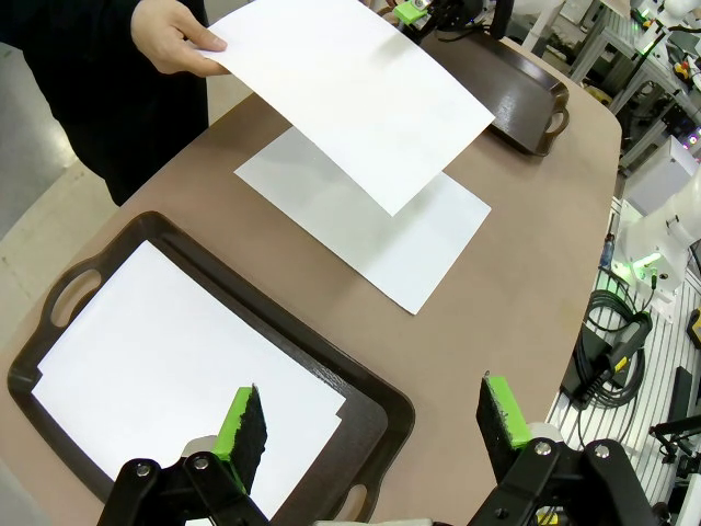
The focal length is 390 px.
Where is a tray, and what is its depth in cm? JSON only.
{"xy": [376, 413], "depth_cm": 41.1}
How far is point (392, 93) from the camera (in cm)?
39.6
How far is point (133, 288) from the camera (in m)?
0.41
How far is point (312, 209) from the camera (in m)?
0.49
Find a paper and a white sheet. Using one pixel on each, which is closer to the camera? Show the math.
Paper: at (402, 252), depth ≈ 49.4 cm
White sheet: at (142, 378), depth ≈ 37.6 cm
Depths: 37.6 < 49.4
Closer to the camera: white sheet
